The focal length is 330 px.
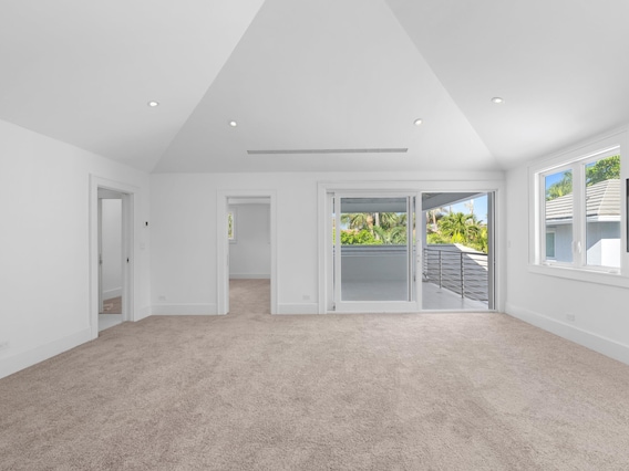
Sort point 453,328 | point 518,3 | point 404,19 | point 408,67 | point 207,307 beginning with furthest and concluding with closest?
point 207,307 → point 453,328 → point 408,67 → point 404,19 → point 518,3

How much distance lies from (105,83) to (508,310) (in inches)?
243

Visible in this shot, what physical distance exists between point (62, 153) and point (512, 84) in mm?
4945

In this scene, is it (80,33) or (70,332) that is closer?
(80,33)

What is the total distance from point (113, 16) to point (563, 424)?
14.1ft

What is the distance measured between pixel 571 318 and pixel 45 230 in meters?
6.15

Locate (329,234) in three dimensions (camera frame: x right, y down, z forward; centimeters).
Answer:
(26, -1, 542)

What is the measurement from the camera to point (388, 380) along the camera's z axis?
9.24 feet

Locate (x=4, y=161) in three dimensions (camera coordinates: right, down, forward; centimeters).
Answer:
(-292, -70, 322)

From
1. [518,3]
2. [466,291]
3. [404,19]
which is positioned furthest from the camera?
[466,291]

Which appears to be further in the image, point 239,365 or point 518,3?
point 239,365

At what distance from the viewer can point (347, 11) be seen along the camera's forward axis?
9.47 feet

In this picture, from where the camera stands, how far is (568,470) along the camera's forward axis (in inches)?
65.5

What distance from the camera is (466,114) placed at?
399 centimetres

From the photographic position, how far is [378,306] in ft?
17.6

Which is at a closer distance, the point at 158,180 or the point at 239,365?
the point at 239,365

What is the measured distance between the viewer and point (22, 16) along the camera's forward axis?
2346mm

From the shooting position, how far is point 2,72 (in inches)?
108

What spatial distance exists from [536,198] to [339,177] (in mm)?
2962

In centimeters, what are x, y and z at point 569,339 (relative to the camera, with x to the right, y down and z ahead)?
(312, 128, 384)

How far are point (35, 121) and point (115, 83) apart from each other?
36.3 inches

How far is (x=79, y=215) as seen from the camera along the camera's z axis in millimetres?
4108

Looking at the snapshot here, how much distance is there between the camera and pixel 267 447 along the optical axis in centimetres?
195
